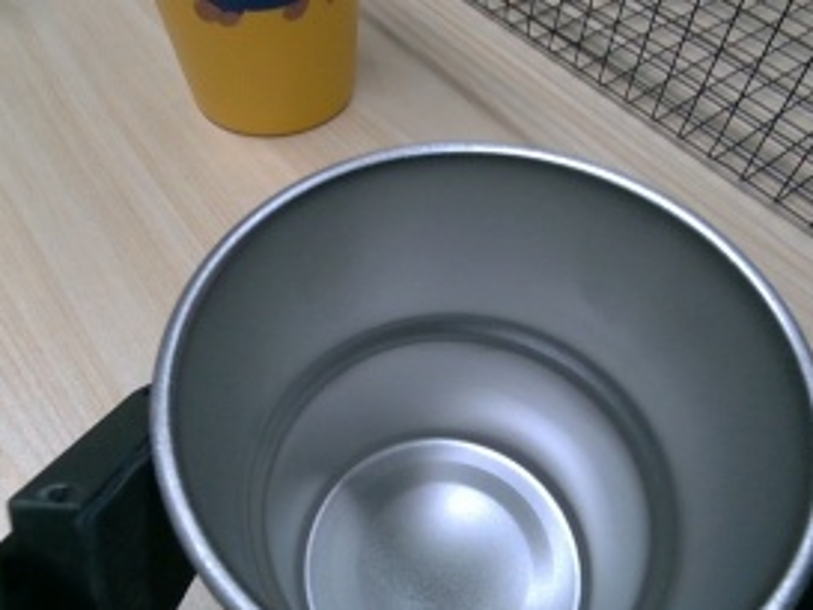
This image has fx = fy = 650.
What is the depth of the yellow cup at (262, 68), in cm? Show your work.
True size ~ 5.6 cm
Opposite edges: (183, 68), (352, 68)
Size in pixels = 352 - 183 = 169 px
Distance from the camera = focal length * true size / size in pixels = 650 * 5.6 / 169 = 21.5 cm
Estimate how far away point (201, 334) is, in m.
0.076
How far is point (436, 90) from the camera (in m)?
0.244
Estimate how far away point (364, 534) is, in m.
0.117
